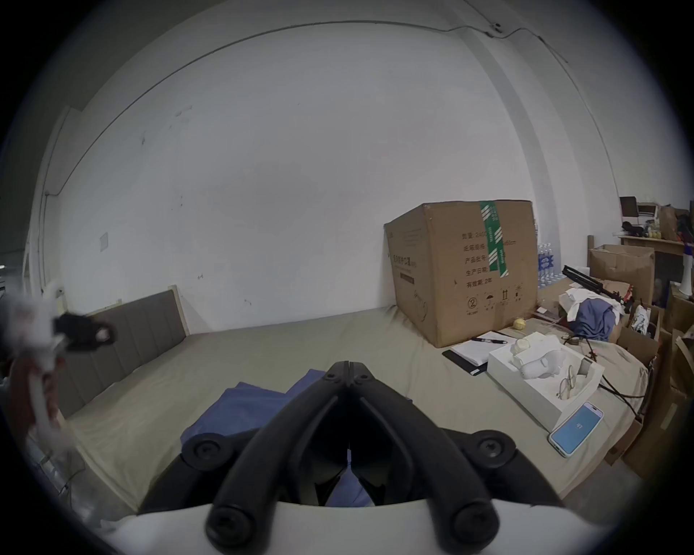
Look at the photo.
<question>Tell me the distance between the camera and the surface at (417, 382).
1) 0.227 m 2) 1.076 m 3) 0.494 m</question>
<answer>3)</answer>
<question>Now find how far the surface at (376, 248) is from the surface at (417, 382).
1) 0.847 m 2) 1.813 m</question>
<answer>1)</answer>
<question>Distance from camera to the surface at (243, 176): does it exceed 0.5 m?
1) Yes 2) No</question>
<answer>1)</answer>
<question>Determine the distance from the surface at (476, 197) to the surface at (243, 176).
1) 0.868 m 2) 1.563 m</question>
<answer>2)</answer>
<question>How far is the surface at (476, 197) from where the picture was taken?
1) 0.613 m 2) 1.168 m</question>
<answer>2)</answer>
